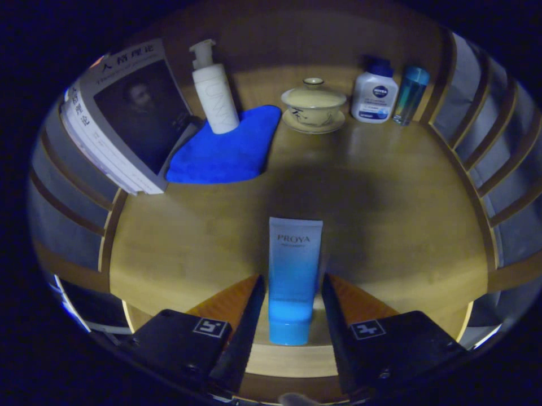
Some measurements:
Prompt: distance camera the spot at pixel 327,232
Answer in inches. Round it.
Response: About 6 inches from the camera.

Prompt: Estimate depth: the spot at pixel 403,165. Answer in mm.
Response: The depth is 183 millimetres.

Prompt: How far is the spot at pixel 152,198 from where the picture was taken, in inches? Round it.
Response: Close to 9 inches.

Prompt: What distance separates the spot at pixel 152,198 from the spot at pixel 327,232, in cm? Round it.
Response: Best guess: 24 centimetres.

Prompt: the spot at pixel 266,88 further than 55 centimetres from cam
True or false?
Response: false

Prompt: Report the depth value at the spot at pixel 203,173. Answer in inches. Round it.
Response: 8 inches, roughly.

